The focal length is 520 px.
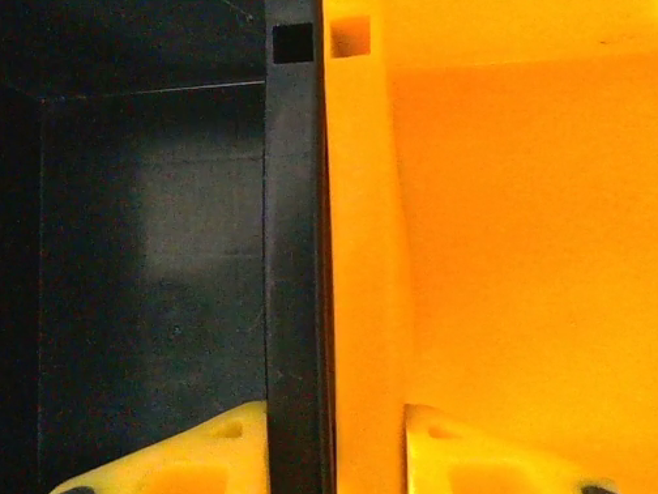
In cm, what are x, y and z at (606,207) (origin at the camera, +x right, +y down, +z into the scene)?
(7.9, -1.1, 14.5)

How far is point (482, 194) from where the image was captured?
0.151m

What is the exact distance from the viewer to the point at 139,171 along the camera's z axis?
0.169m

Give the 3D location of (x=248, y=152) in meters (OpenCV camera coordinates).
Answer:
(-0.026, -0.030, 0.163)

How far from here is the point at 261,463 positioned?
0.231ft

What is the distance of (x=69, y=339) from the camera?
17.0cm

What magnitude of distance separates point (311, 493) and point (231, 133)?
117mm

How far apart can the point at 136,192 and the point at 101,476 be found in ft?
0.385

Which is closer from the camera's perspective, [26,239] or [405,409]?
[405,409]

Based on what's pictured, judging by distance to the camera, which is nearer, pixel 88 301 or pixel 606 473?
pixel 606 473

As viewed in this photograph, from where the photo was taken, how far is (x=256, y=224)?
0.532 ft

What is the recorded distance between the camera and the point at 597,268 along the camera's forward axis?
145 mm

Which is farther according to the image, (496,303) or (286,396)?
(496,303)

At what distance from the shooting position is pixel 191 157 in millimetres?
166

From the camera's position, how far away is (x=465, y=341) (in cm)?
15.0

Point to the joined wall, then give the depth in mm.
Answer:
(294,247), 81 mm

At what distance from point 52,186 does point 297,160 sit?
12.7 centimetres

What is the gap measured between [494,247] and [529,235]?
0.011 m
